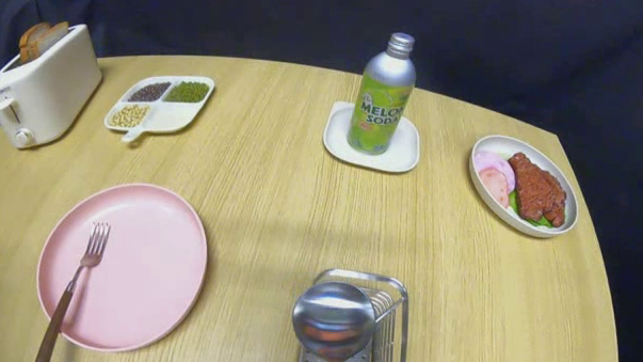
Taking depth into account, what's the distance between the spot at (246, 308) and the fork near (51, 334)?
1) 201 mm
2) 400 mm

1) 201 mm

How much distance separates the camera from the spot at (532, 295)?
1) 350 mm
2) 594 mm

1) 350 mm

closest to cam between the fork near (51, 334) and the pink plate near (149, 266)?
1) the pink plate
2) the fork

2) the fork

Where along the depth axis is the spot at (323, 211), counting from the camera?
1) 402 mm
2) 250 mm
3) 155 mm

1) 402 mm

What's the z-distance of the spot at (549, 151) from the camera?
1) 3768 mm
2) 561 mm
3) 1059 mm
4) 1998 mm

2) 561 mm

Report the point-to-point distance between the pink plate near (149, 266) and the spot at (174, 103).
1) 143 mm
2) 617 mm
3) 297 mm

3) 297 mm

